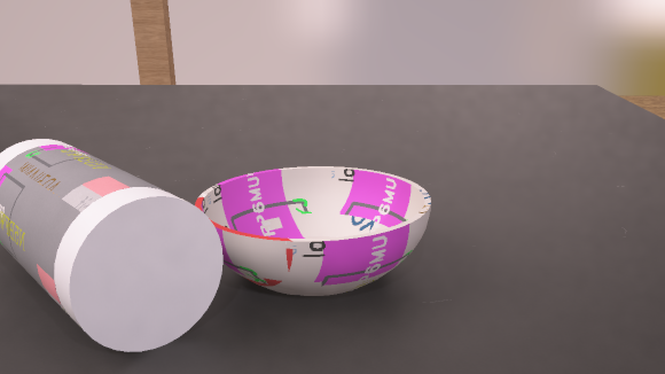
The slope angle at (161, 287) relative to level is 90 degrees.
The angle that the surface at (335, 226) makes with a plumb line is 49 degrees.
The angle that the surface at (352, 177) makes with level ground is 84 degrees.
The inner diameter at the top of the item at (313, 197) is 0.101 m.
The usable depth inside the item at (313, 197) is 0.032 m.
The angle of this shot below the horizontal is 17 degrees.
